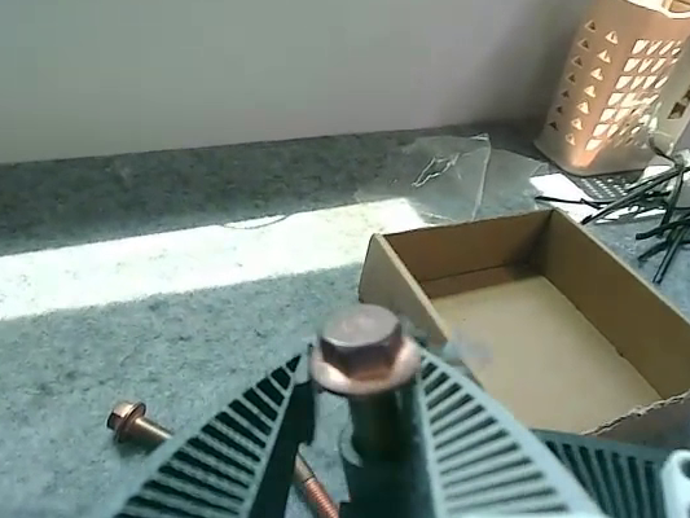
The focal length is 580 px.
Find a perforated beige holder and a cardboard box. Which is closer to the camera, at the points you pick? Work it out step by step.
Perforated beige holder: pixel (640, 67), depth ≈ 50.1 cm
Cardboard box: pixel (559, 329), depth ≈ 38.5 cm
Depths: 38.5 < 50.1
Closer: cardboard box
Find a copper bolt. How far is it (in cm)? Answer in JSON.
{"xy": [128, 422], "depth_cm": 26.8}
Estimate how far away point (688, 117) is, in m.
0.588
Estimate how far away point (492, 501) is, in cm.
8.4
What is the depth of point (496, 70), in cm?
58.6
